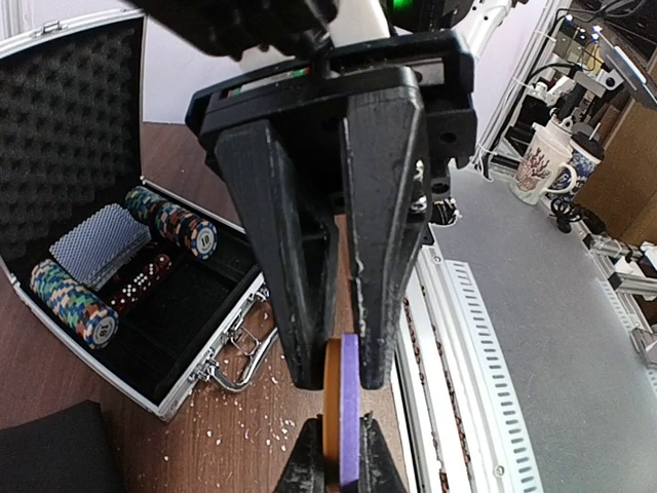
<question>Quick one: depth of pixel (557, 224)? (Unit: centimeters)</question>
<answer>64.0</answer>
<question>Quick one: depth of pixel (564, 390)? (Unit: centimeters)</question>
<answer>34.7</answer>
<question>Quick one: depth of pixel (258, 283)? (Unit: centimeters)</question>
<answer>31.9</answer>
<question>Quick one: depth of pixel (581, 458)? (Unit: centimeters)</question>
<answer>28.2</answer>
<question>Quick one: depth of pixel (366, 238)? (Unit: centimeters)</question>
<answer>8.6</answer>
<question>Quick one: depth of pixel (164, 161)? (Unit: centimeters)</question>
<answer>46.2</answer>
